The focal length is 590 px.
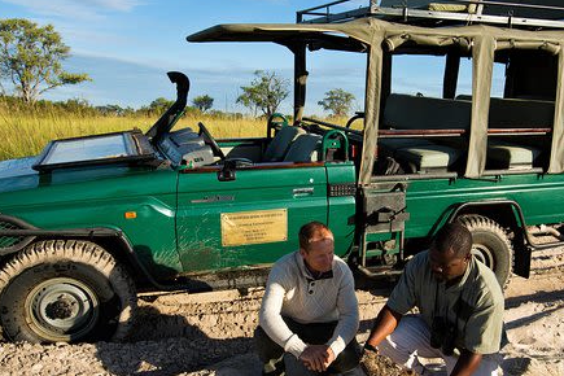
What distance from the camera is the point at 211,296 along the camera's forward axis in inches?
215

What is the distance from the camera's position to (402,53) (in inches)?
256

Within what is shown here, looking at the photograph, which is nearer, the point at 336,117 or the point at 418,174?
the point at 418,174

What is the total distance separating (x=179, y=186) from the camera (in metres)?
4.44

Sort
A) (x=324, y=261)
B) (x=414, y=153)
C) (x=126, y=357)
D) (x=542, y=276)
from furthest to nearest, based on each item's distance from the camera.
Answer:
1. (x=542, y=276)
2. (x=414, y=153)
3. (x=126, y=357)
4. (x=324, y=261)

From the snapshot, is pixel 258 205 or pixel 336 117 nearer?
pixel 258 205

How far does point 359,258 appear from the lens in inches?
196

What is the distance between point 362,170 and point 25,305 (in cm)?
270

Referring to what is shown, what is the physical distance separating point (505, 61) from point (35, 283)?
568 centimetres

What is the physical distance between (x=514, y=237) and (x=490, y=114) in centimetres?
148

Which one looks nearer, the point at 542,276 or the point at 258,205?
the point at 258,205

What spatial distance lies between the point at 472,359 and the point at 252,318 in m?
2.35

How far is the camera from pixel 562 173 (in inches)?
211

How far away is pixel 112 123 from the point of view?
450 inches

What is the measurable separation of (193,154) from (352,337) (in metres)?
1.94

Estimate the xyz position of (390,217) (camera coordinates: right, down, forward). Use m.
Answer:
(0.92, 0.25, 4.86)

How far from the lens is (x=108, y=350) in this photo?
14.1ft

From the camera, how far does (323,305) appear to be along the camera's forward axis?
3.77 metres

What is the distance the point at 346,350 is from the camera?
12.0ft

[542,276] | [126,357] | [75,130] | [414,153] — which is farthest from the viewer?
[75,130]

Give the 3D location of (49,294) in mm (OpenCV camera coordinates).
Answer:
(-1676, 781, 4390)

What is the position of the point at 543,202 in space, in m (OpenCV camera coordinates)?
(2.49, 0.14, 5.36)

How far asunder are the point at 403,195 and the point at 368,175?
369mm
